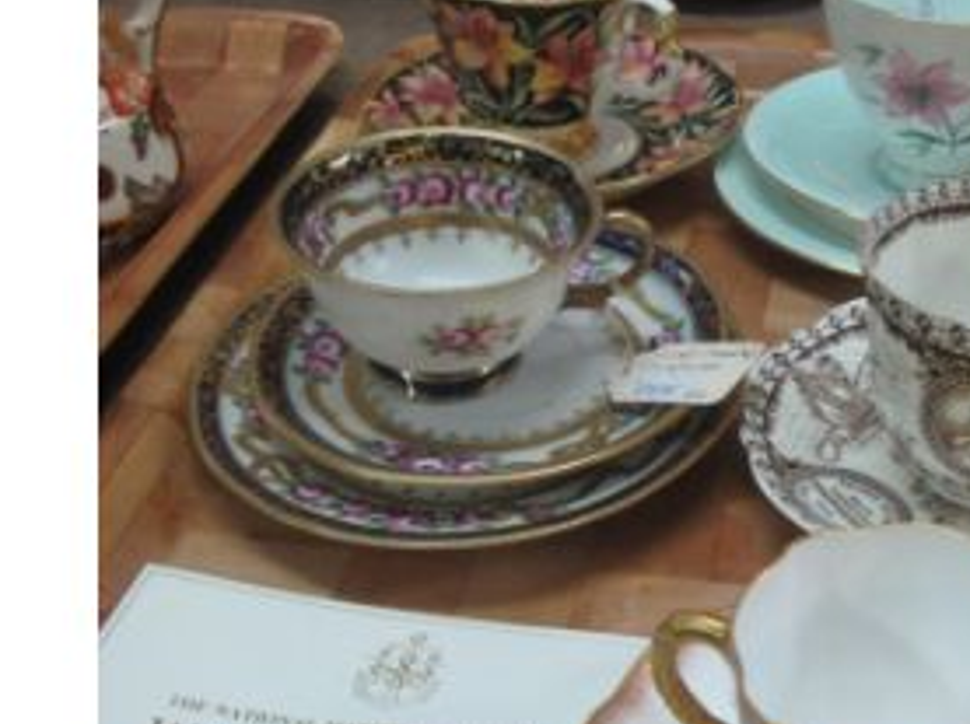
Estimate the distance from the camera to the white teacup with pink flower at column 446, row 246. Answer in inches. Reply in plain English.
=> From where the picture was taken, the white teacup with pink flower at column 446, row 246 is about 26.1 in away.
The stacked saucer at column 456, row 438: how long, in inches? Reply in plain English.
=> The estimated length of the stacked saucer at column 456, row 438 is 5.7 in.
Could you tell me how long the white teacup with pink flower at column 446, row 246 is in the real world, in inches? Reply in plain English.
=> The longest side of the white teacup with pink flower at column 446, row 246 is approximately 4.2 in.
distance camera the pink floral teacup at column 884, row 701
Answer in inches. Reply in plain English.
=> Seen from the camera, the pink floral teacup at column 884, row 701 lies at a depth of 21.3 in.
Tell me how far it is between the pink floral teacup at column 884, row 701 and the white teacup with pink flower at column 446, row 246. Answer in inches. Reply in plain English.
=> The 3D distance between the pink floral teacup at column 884, row 701 and the white teacup with pink flower at column 446, row 246 comes to 8.4 in.
